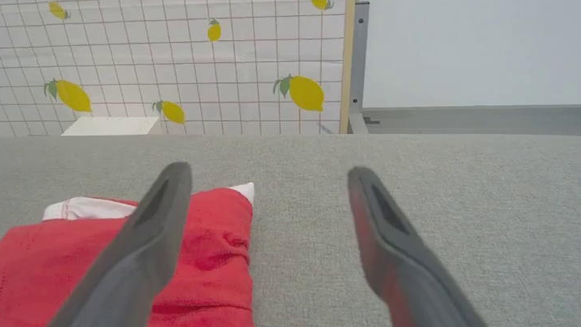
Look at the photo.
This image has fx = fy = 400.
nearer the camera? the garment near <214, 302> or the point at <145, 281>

The point at <145, 281>.

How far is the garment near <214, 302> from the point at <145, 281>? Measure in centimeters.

15.1 centimeters.

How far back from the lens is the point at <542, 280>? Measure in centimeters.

27.0 centimeters.

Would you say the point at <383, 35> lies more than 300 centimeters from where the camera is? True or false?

False.

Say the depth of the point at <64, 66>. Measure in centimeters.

92.3 centimeters.

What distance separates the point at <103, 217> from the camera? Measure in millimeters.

273 millimeters.

